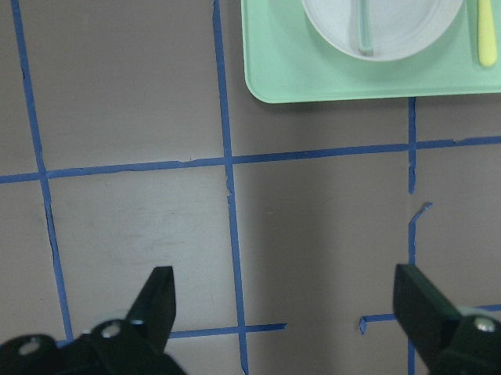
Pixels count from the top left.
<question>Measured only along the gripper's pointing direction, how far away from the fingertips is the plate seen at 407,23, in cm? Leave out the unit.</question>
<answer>33.6</answer>
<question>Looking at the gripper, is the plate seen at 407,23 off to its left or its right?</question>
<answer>right</answer>
